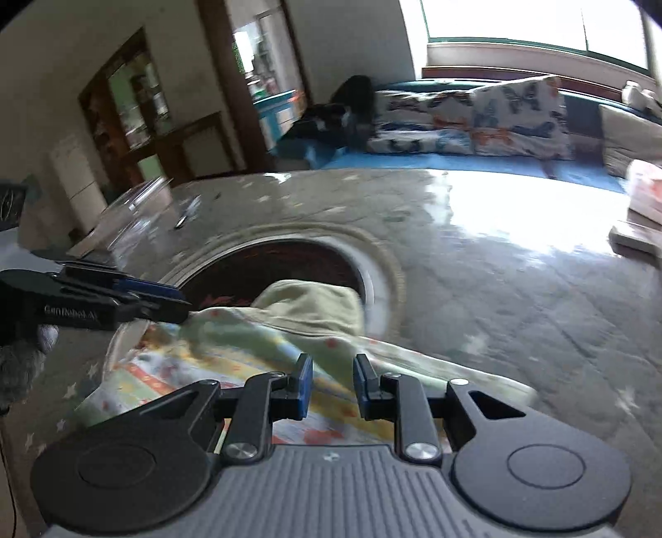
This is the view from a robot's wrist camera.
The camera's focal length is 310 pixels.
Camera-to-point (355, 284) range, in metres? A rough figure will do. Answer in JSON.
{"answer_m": 0.3}
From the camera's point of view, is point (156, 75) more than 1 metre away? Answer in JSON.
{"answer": true}
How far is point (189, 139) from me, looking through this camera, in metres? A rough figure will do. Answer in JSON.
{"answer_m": 2.6}
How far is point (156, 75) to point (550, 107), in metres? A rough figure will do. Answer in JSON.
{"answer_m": 3.4}
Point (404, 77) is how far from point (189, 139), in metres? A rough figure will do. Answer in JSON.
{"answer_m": 2.1}
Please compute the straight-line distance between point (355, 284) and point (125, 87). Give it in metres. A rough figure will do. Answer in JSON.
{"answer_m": 4.5}
